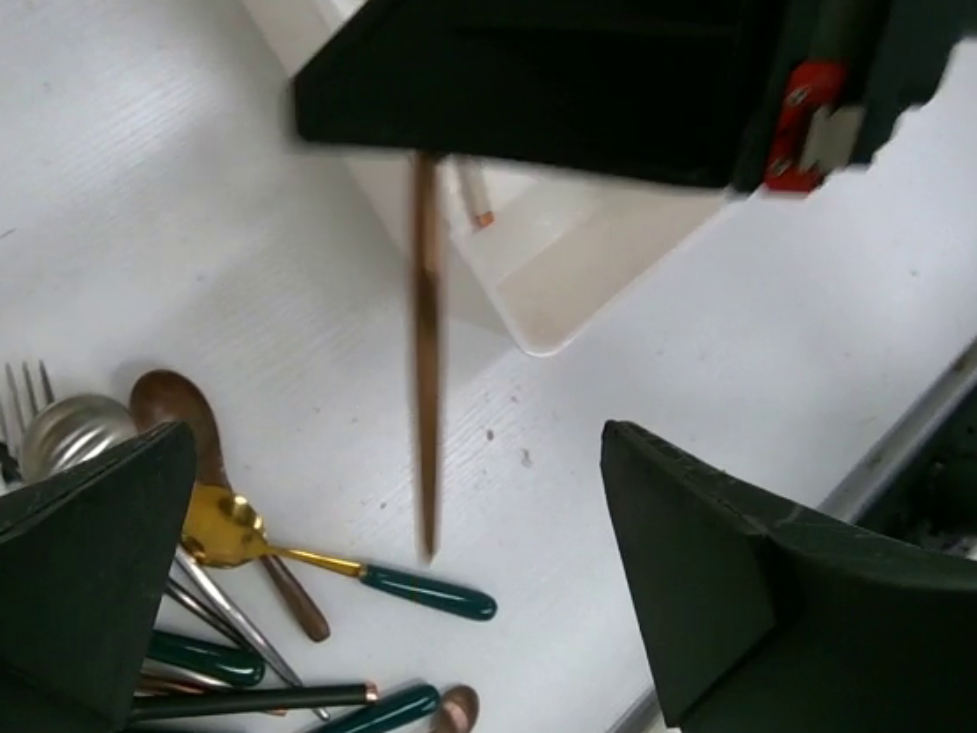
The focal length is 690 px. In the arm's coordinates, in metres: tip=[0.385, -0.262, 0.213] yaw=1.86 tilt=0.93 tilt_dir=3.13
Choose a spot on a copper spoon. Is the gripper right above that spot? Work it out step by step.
Copper spoon: pixel (162, 396)
Going straight down, the gripper lands at: (262, 388)
Error right in the picture ≈ -0.046 m
Error up in the picture ≈ -0.001 m
Picture right, in the arm's axes = (cos(yaw), sin(yaw)) = (cos(1.86), sin(1.86)) = (-0.285, 0.958)
Picture up, in the arm's axes = (-sin(yaw), cos(yaw)) = (-0.958, -0.285)
Move = error right × picture right + error up × picture up = -0.046 × (-0.285, 0.958) + (-0.001) × (-0.958, -0.285) = (0.014, -0.044) m
Target = tip + move = (0.385, -0.262) + (0.014, -0.044) = (0.399, -0.306) m
Length of the move = √(0.014² + (-0.044)²) = 0.046 m
Lined up (within 0.02 m)? 0.046 ≥ 0.02, so no
